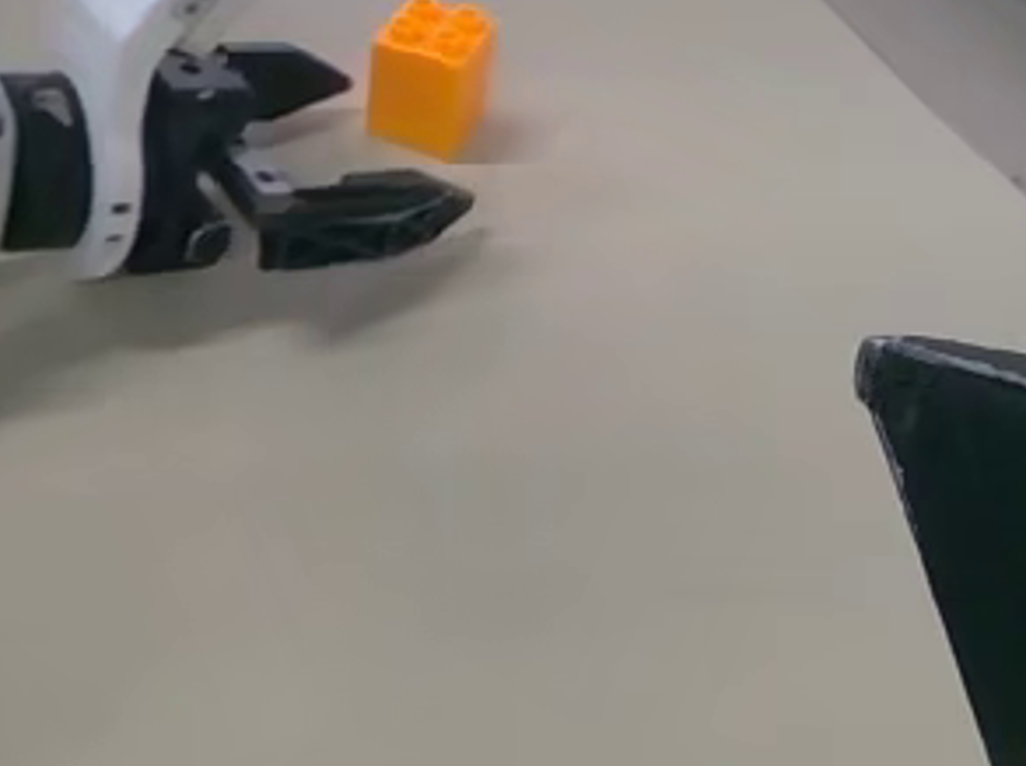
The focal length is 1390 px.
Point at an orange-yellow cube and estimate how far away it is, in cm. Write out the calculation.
Pixel: (435, 47)
Edges: (408, 146), (448, 8)
Span in pixels = sqrt((448 - 408)^2 + (146 - 8)^2) = 144 px
Actual span ≈ 4.6 cm
Depth = focal length * actual span / span in pixels = 1390 * 4.6 / 144 = 44.4 cm
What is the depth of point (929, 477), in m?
0.093
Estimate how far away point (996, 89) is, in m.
0.505
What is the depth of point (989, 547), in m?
0.086
